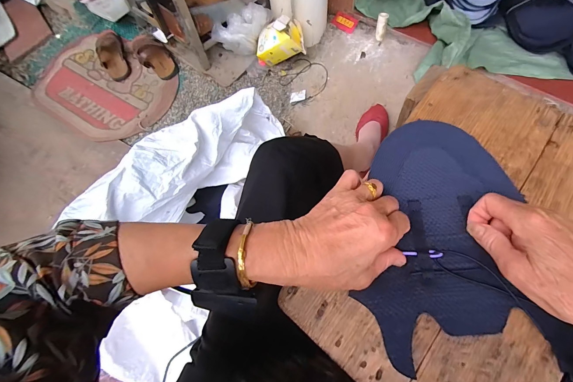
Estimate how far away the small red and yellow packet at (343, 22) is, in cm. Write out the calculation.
Opposite edges: (334, 16), (355, 28)
True size across the line of sight: about 8.5 cm
Apparent size = sqrt((355 - 334)^2 + (28 - 16)^2) = 24 px
Focal length: about 280 px
Depth = focal length * true size / apparent size = 280 * 8.5 / 24 = 99.2 cm
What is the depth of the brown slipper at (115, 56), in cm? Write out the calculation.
Opposite edges: (104, 31), (120, 81)
True size across the line of sight: about 20.1 cm
Apparent size = sqrt((120 - 104)^2 + (81 - 31)^2) = 52 px
Depth = focal length * true size / apparent size = 280 * 20.1 / 52 = 108.2 cm
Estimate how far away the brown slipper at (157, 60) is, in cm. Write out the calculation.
Opposite edges: (133, 39), (178, 73)
True size across the line of sight: about 20.5 cm
Apparent size = sqrt((178 - 133)^2 + (73 - 39)^2) = 56 px
Depth = focal length * true size / apparent size = 280 * 20.5 / 56 = 102.5 cm
